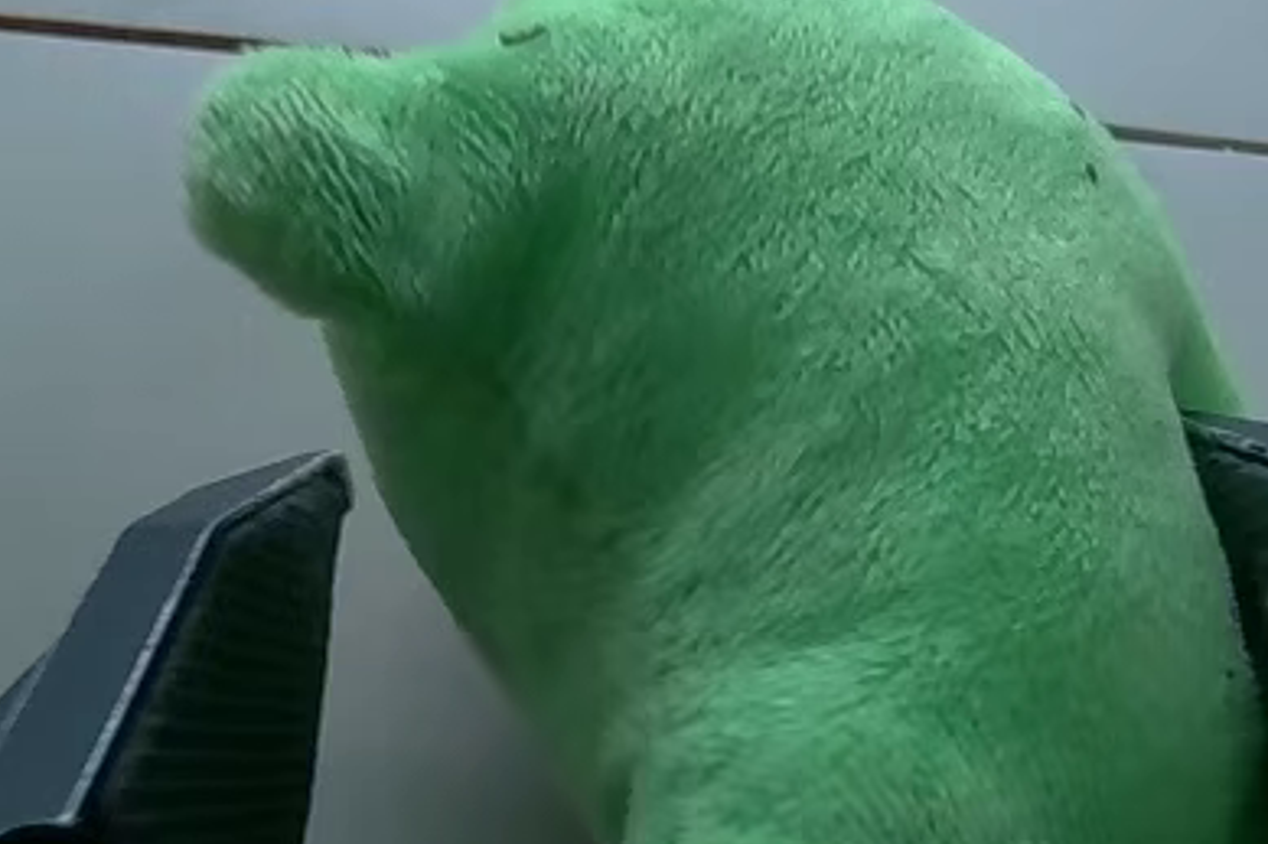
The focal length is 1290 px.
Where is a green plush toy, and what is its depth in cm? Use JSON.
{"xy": [855, 532], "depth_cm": 7.7}
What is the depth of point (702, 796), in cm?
7.1
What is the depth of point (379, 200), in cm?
8.2
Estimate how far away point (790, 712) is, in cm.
7.2
